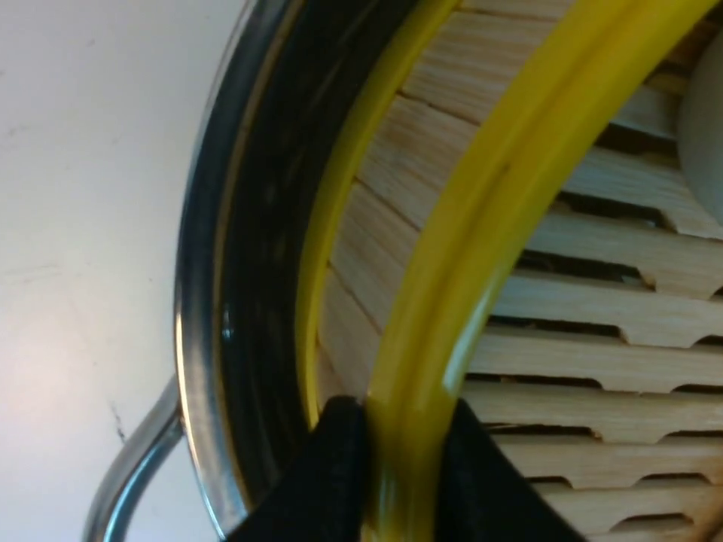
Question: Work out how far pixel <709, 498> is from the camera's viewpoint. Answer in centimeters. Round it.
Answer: ~18 cm.

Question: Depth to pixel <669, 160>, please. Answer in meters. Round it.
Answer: ~0.14 m.

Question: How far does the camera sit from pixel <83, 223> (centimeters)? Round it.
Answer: ~19 cm.

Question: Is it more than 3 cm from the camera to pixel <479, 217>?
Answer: Yes.

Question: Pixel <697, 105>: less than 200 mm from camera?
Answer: Yes.

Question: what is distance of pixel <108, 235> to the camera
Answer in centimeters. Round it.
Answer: ~19 cm.

